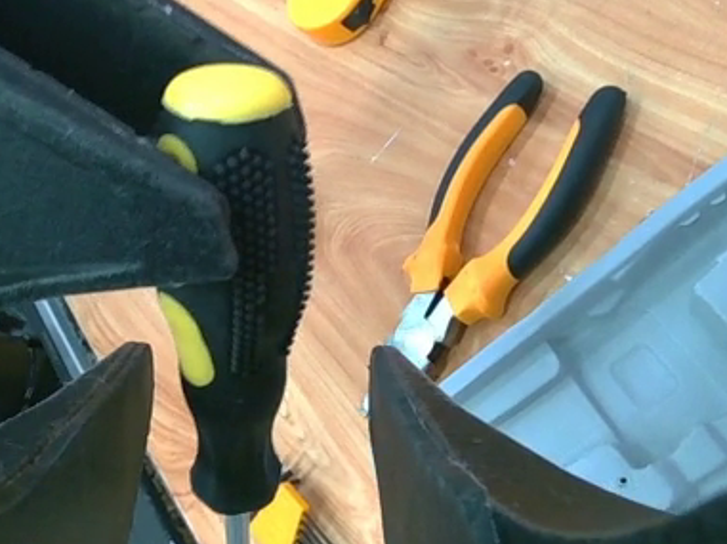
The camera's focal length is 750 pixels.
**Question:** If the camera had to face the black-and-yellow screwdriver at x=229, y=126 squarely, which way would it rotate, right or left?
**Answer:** left

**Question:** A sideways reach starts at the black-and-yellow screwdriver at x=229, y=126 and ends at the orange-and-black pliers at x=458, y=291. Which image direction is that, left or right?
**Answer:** right

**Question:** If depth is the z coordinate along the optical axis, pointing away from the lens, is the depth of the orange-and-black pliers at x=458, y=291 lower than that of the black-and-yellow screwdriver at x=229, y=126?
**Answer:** no

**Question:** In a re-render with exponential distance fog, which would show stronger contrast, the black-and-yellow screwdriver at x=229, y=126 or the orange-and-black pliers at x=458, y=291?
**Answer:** the black-and-yellow screwdriver

